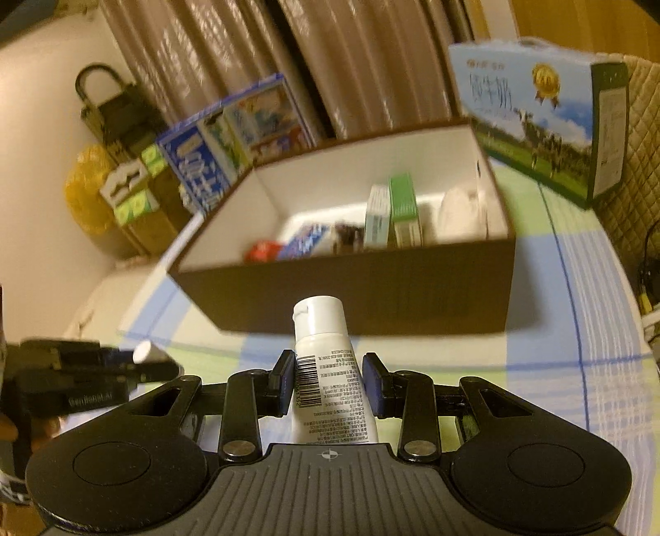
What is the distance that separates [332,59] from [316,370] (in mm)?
1496

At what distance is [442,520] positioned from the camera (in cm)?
3.7

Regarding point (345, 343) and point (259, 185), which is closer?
point (345, 343)

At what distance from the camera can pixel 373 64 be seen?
1.10 m

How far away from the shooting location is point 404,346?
0.29 meters

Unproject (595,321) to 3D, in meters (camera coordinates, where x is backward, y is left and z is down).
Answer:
(-0.218, -0.259, 0.035)

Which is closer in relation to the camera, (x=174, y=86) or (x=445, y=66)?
(x=445, y=66)

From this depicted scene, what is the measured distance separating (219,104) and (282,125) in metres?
0.13

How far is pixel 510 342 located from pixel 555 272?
0.11 m

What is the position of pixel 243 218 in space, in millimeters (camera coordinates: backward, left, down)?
(-450, 131, -102)

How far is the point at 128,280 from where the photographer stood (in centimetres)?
132.2

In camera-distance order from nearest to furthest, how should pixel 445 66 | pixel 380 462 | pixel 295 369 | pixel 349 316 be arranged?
pixel 380 462 → pixel 295 369 → pixel 349 316 → pixel 445 66

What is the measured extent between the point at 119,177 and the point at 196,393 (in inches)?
67.57

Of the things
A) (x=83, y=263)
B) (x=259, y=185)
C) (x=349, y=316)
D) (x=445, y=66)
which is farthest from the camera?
(x=83, y=263)

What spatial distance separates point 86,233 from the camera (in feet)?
4.42

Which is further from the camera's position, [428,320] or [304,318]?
[428,320]

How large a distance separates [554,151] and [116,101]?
2.20 meters

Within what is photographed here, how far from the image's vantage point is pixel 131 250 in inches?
59.31

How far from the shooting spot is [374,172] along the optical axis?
426mm

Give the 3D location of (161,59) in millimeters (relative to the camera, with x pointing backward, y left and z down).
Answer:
(-1265, 1008, -1352)

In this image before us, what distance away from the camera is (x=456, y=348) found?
26.7 centimetres

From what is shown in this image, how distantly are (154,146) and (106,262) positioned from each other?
0.77m

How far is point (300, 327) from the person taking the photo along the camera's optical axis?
5.66 inches
